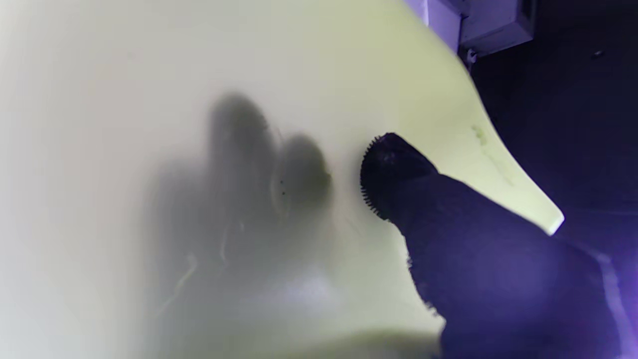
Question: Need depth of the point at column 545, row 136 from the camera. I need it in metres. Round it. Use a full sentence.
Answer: The depth of the point at column 545, row 136 is 1.9 m.

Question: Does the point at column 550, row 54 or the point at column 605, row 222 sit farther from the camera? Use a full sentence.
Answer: Comparing the point at column 550, row 54 with the point at column 605, row 222, the object at greater depth is the point at column 550, row 54.

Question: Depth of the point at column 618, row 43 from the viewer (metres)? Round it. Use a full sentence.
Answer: The range from the camera to the point at column 618, row 43 is 1.6 m.

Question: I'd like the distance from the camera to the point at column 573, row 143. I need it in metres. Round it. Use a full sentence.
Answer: The picture puts the point at column 573, row 143 at a depth of 1.8 m.

